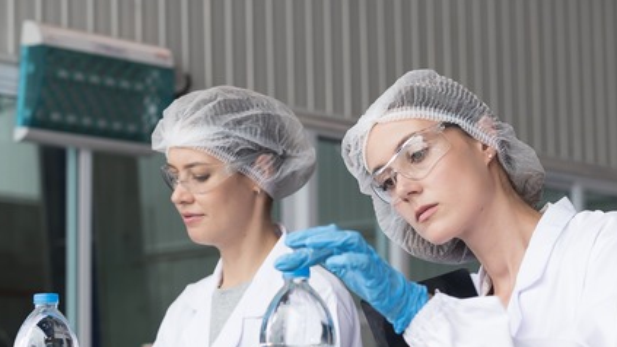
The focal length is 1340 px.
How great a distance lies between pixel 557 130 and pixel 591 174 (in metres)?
0.32

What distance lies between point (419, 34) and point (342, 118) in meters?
0.69

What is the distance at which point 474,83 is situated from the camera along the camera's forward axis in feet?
20.1

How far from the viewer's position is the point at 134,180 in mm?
4754

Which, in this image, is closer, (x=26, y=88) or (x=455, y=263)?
(x=455, y=263)

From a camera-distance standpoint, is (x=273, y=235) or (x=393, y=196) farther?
(x=273, y=235)

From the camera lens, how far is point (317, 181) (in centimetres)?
538

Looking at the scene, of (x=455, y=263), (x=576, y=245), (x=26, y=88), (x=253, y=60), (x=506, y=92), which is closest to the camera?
(x=576, y=245)

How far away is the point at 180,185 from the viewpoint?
275 centimetres

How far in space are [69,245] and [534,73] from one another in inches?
110

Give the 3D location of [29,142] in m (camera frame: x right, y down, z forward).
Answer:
(-0.91, -0.10, 4.41)

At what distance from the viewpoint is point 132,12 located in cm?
474

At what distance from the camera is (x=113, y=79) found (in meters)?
4.54

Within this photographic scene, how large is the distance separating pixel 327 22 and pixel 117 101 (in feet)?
4.01

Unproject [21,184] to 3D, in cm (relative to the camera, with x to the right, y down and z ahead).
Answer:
(-95, 4, 446)

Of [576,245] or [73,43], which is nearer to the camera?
[576,245]

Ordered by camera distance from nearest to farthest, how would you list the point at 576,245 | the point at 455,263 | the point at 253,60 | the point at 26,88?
the point at 576,245 → the point at 455,263 → the point at 26,88 → the point at 253,60

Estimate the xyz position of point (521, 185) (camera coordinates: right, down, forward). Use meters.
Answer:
(0.38, 0.02, 2.37)

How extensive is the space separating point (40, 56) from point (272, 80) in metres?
1.14

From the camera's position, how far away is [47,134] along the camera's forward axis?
14.3 feet

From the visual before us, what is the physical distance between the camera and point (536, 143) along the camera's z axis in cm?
641

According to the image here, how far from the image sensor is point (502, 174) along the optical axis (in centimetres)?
233

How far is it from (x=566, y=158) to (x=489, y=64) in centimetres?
67
